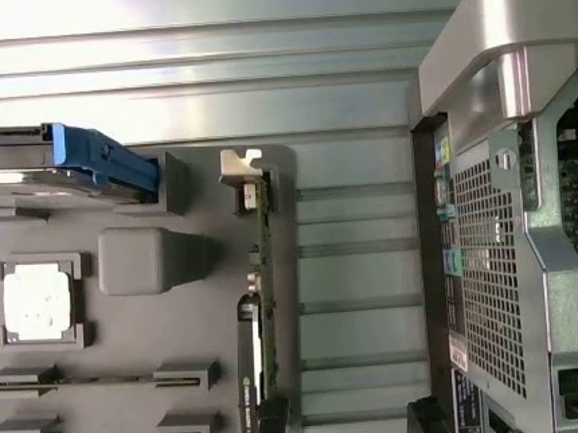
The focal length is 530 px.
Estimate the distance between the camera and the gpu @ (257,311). About 29.0 cm.
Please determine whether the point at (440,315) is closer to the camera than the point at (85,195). No.
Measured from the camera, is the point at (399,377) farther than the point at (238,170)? Yes.
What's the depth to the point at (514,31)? About 20.5 cm.
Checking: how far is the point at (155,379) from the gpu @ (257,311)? About 10.4 cm.
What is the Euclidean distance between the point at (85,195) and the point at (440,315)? About 22.9 cm.
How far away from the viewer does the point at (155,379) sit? About 34.4 cm.
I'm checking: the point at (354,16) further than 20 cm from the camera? Yes.
